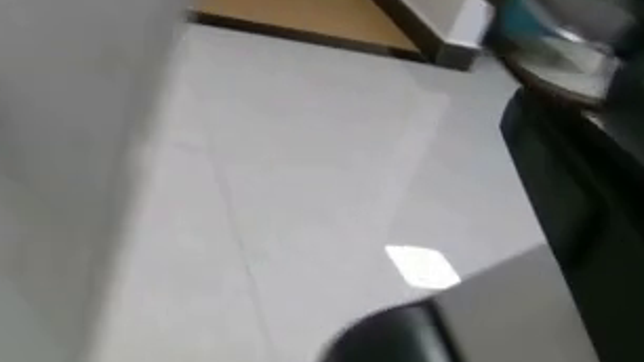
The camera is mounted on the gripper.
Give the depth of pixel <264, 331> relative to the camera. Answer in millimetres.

Roughly 1056 millimetres

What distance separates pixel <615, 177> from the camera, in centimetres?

Roughly 10.9 centimetres

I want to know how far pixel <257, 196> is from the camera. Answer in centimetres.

Roughly 133.6 centimetres

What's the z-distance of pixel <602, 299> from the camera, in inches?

Roughly 4.1 inches

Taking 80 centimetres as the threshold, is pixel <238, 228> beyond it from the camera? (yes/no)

Yes

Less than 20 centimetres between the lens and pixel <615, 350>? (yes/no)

Yes

